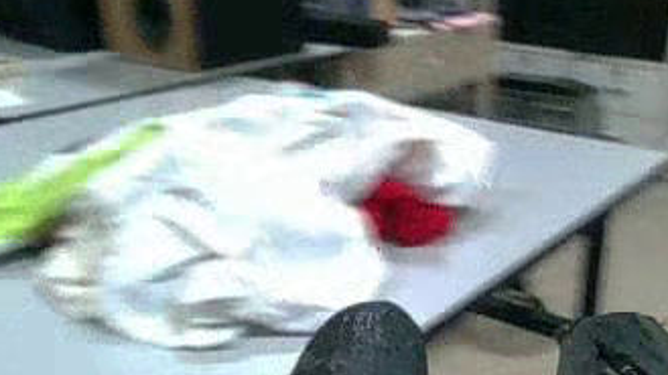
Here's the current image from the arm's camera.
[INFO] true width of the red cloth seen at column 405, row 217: 6.8cm
